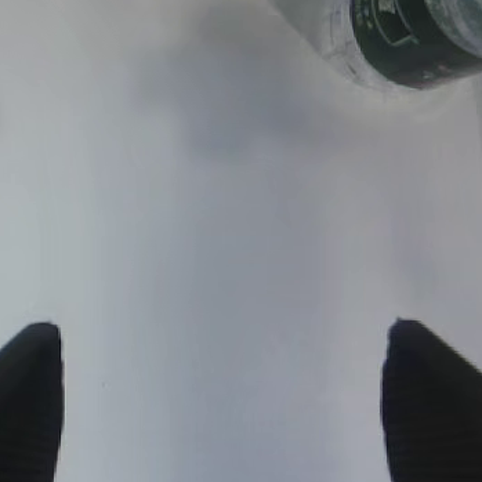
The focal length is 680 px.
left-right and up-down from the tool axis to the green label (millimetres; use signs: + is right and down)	61, -39
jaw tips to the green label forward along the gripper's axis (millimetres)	134
